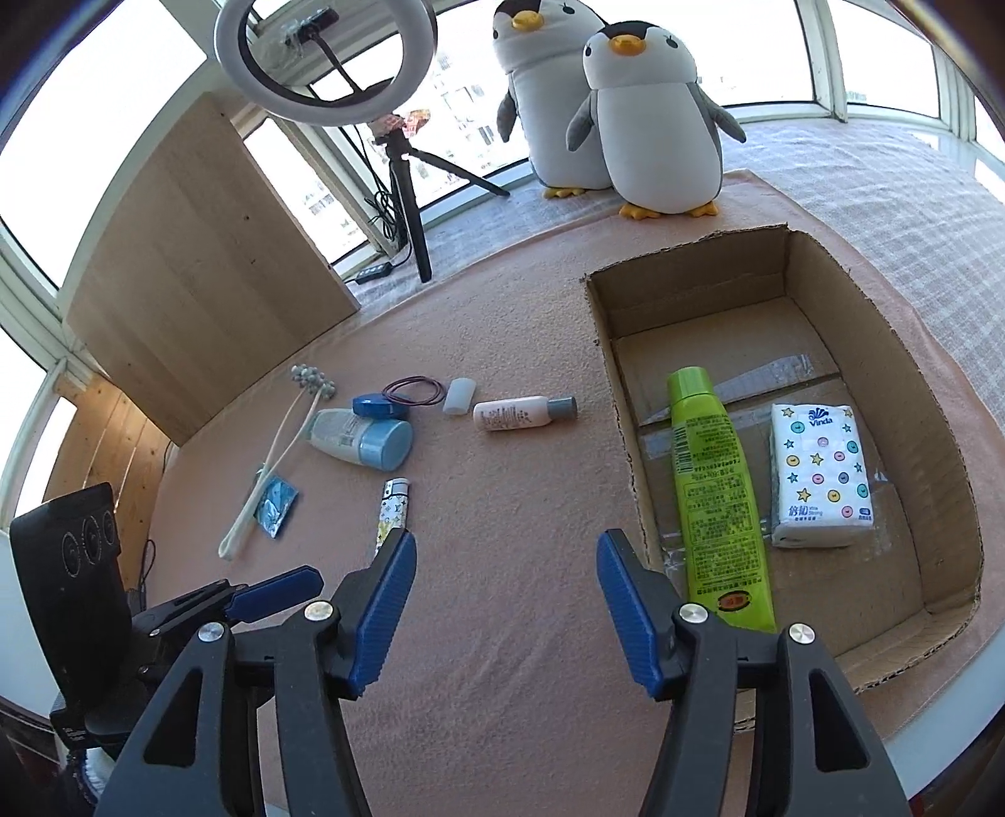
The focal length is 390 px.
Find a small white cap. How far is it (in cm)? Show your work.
Pixel: (462, 389)
Endpoints: (454, 414), (464, 377)
Size in pixels = sqrt((464 - 454)^2 + (414 - 377)^2) = 38 px
True size: about 3.1 cm
Distance = focal length * true size / size in pixels = 390 * 3.1 / 38 = 31.8 cm
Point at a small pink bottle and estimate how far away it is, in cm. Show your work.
Pixel: (521, 412)
Endpoints: (473, 418), (576, 406)
Size in pixels = sqrt((576 - 473)^2 + (418 - 406)^2) = 104 px
True size: about 7.4 cm
Distance = focal length * true size / size in pixels = 390 * 7.4 / 104 = 27.8 cm
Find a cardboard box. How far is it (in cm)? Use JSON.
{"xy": [759, 307], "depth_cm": 23.3}
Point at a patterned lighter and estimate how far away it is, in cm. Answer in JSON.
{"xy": [396, 489], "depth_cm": 28.4}
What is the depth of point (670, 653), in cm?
6.6
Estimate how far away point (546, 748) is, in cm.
16.3
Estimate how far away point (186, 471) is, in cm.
54.4
